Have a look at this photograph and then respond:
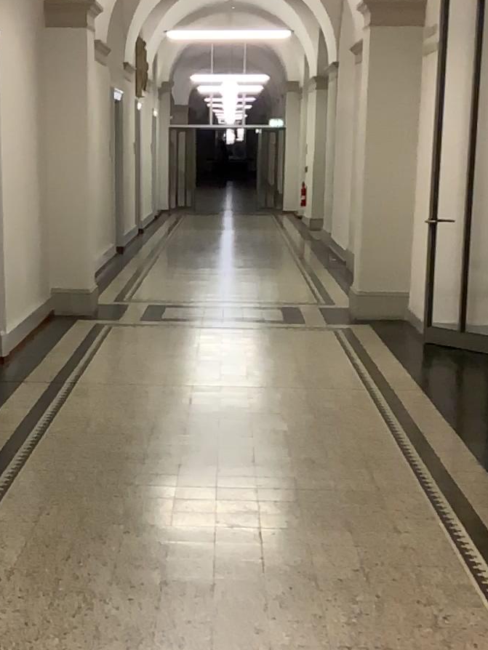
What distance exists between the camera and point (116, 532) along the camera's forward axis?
16.2ft

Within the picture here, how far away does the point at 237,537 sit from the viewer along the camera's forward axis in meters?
4.95

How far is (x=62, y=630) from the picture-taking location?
400 centimetres

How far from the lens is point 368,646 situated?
13.1ft
